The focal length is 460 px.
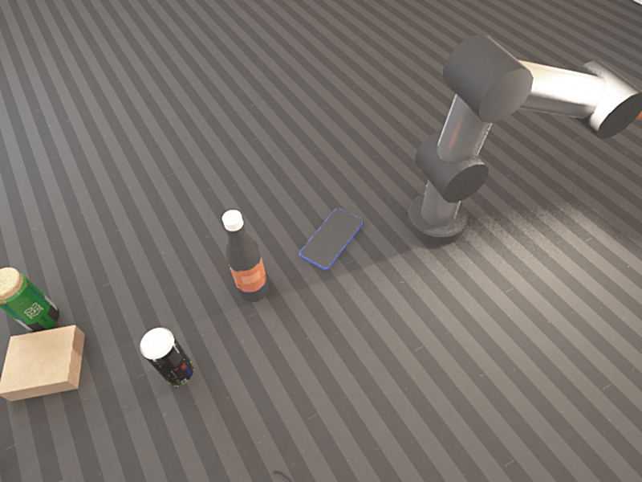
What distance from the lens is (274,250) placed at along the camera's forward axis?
3.256 ft

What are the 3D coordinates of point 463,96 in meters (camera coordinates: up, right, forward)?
(0.230, 0.227, 0.735)

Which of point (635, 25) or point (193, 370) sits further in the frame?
point (635, 25)

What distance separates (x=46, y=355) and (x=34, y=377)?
0.040 m

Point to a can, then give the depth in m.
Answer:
(167, 356), 0.729 m

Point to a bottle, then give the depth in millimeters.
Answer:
(244, 259), 804 millimeters

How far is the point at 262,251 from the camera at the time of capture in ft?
3.256

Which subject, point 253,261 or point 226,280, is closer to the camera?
point 253,261

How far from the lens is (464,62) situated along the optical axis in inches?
28.22

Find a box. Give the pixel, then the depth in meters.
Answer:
[42, 363], 0.816 meters

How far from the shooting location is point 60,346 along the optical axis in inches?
32.84

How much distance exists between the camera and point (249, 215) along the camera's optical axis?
1.052 meters

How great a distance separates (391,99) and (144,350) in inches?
36.37

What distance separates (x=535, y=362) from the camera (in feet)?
2.710

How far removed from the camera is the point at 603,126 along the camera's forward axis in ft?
2.640

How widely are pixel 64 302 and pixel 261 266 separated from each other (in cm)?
42.4

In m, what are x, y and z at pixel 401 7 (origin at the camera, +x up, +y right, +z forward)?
(0.793, 0.274, 1.569)

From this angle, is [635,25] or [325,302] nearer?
[325,302]

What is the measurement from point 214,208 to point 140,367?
388mm

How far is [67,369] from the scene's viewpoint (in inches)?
31.79

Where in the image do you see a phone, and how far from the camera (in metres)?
[331, 238], 0.994 metres
